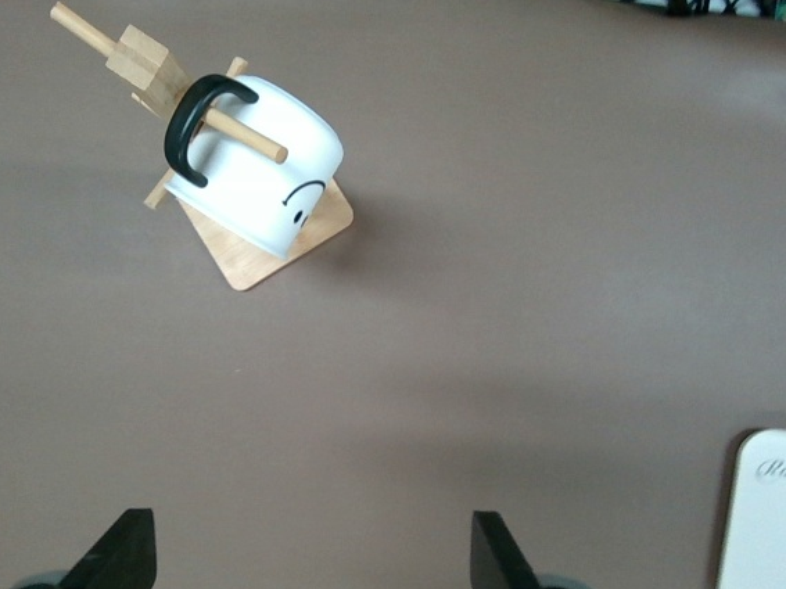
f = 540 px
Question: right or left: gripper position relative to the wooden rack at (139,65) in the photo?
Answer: right

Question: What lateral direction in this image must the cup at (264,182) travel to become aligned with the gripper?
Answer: right

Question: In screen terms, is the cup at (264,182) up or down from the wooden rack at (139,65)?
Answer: down

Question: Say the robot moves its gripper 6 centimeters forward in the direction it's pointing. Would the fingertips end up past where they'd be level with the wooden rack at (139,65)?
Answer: no

